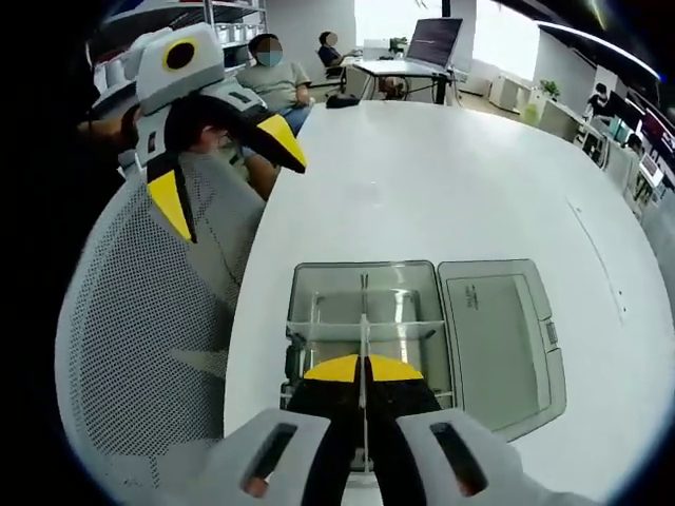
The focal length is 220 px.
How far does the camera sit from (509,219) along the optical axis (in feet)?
0.892

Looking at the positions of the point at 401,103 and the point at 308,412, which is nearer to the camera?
the point at 308,412

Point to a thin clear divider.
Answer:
(363,309)

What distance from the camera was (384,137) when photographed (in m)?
0.417

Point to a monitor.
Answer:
(435,42)

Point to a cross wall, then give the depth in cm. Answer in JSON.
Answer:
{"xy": [316, 331], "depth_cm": 16.7}

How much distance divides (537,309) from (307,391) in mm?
217

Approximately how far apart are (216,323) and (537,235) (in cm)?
45.0

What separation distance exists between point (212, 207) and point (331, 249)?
16.1 cm

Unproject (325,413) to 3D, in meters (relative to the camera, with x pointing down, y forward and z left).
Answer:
(0.053, 0.061, 0.010)

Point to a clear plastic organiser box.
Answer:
(406, 290)

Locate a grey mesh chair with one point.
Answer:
(137, 337)

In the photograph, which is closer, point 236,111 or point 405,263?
point 236,111

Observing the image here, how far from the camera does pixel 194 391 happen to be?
158 mm

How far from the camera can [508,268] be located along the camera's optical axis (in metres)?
0.187

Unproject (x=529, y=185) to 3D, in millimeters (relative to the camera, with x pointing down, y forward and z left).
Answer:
(-143, 327, -350)

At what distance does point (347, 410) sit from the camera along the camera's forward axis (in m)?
0.063

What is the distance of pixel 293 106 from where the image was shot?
1.112 meters

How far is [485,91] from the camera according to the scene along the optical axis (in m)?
3.179

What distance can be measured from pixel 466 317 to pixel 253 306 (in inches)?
8.17

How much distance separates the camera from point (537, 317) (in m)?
0.159

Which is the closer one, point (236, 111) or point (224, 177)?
point (236, 111)
